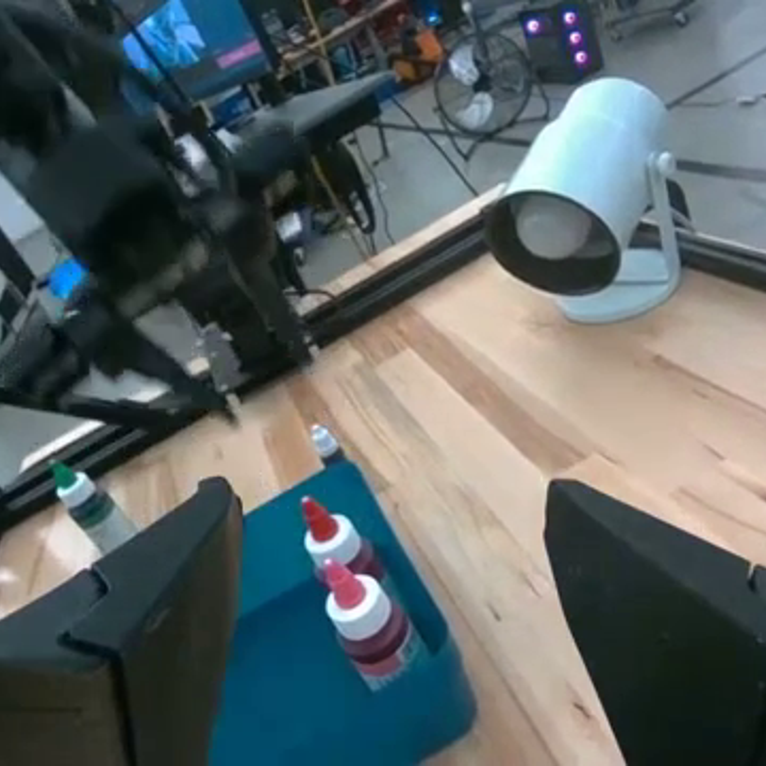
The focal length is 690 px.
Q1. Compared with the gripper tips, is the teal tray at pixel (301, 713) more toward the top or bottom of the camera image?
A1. Bottom

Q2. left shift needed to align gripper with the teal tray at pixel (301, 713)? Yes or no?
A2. Yes

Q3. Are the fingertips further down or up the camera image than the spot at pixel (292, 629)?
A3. Up

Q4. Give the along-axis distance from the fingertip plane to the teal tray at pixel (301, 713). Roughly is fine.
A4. 22 cm

